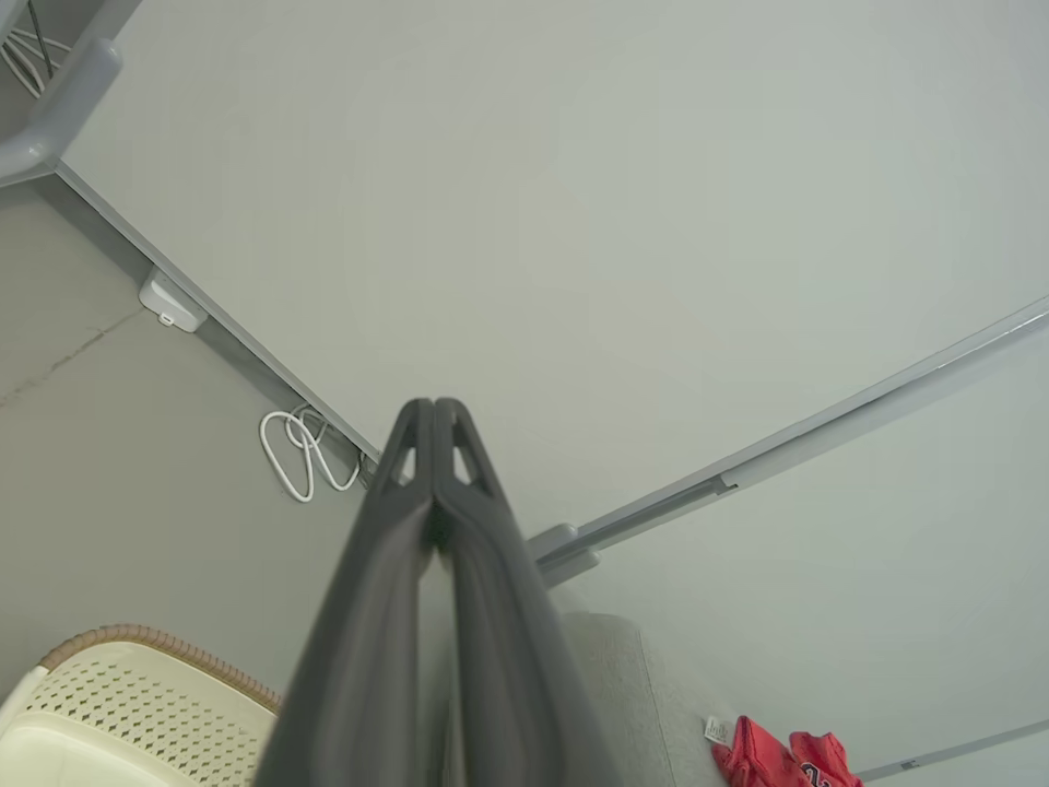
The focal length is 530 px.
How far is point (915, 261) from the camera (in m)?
0.658
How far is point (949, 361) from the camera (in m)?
0.716
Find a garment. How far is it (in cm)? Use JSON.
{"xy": [821, 755], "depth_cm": 52.9}
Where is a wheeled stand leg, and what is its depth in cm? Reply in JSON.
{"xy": [19, 160], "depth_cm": 62.2}
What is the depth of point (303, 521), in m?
0.783
